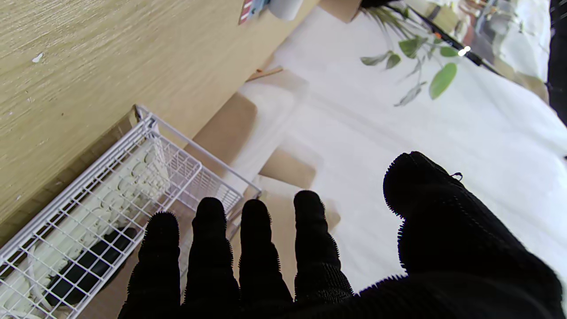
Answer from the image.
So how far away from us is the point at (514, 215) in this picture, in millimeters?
I'd estimate 679 mm.

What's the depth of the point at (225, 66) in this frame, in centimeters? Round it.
Roughly 43 cm.

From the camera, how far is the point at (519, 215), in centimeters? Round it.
Estimated at 68 cm.

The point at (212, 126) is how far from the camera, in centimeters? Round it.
Its depth is about 56 cm.

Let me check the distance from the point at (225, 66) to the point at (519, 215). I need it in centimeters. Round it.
Estimated: 89 cm.

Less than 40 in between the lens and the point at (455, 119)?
yes

